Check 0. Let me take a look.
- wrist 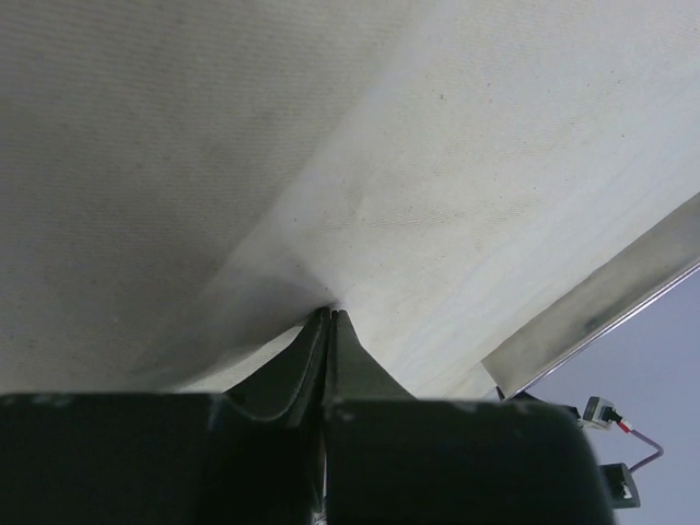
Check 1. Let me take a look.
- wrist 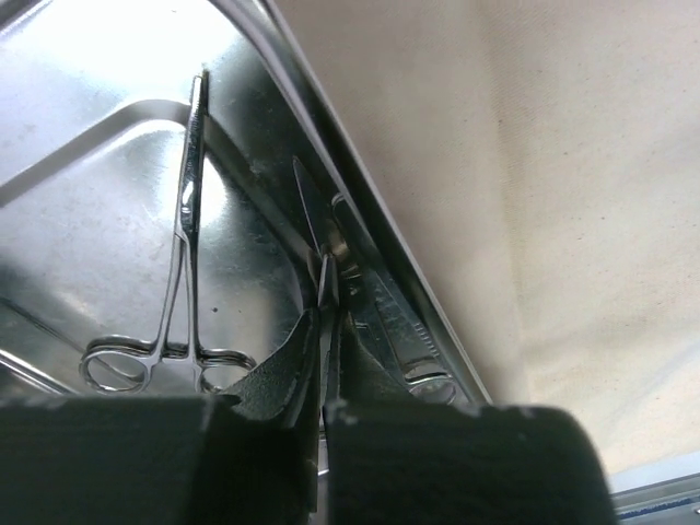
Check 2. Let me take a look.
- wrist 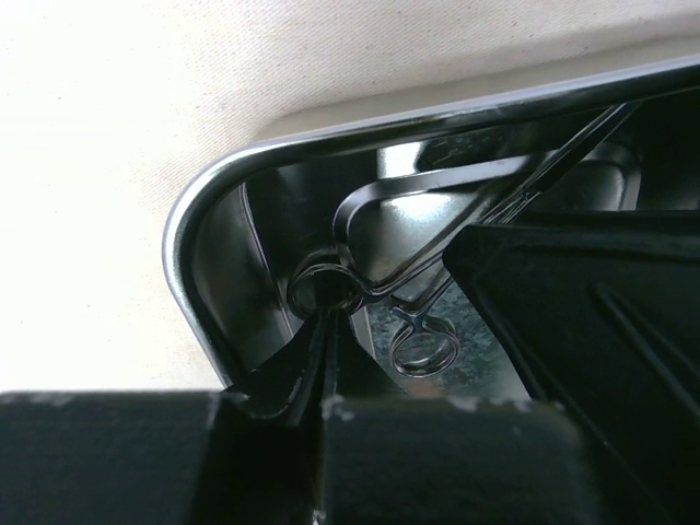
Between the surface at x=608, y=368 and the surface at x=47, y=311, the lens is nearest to the surface at x=608, y=368.
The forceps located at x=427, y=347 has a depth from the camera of 0.168 m.
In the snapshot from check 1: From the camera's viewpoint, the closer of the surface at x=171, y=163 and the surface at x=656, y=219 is the surface at x=171, y=163.
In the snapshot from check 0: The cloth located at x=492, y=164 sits 0.126 m from the camera.
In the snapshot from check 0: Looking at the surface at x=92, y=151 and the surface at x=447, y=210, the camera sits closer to the surface at x=92, y=151.
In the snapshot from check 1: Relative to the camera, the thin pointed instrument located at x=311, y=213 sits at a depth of 0.125 m.
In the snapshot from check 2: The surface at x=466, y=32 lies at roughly 0.107 m from the camera.
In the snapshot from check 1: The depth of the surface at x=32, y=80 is 0.095 m.
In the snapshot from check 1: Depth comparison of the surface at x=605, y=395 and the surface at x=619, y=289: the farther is the surface at x=605, y=395.
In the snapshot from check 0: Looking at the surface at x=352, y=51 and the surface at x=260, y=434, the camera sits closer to the surface at x=260, y=434.
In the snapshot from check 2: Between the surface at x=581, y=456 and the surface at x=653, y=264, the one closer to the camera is the surface at x=581, y=456.
